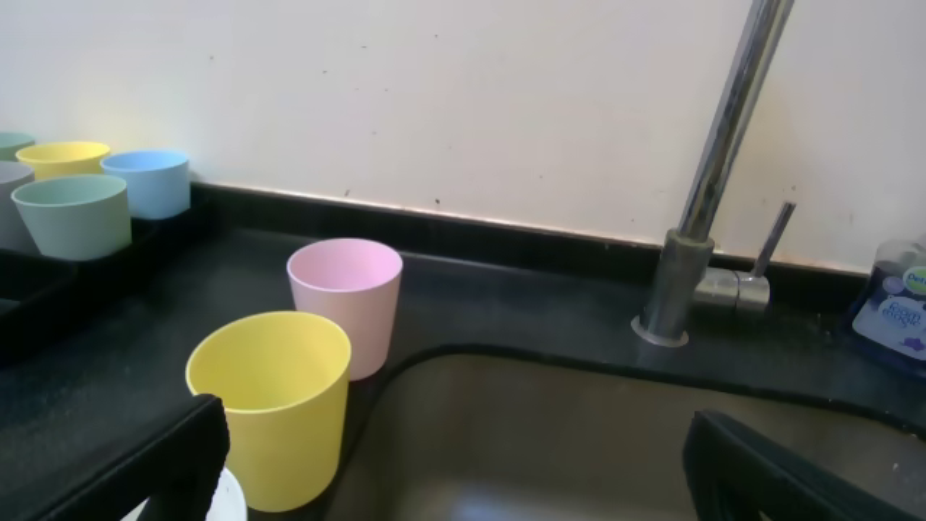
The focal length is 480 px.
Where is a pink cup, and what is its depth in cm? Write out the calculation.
Location: (345, 269)
Edges: (293, 300), (393, 315)
Size in the image = sqrt((393 - 293)**2 + (315 - 300)**2) = 101 px
Actual size ~ 6.7 cm
Depth = focal length * actual size / size in the image = 480 * 6.7 / 101 = 31.8 cm
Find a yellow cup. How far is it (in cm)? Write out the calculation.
Location: (271, 362)
Edges: (246, 317), (327, 483)
Size in the image = sqrt((327 - 246)**2 + (483 - 317)**2) = 185 px
Actual size ~ 9.9 cm
Depth = focal length * actual size / size in the image = 480 * 9.9 / 185 = 25.7 cm
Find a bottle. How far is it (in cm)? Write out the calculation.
Location: (886, 320)
Edges: (884, 243), (884, 362)
Size in the image = 362 - 243 = 119 px
Actual size ~ 10.6 cm
Depth = focal length * actual size / size in the image = 480 * 10.6 / 119 = 42.8 cm
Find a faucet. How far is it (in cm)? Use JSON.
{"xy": [689, 282], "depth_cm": 37.7}
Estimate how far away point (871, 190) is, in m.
0.428
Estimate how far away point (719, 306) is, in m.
0.387
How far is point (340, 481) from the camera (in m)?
0.266
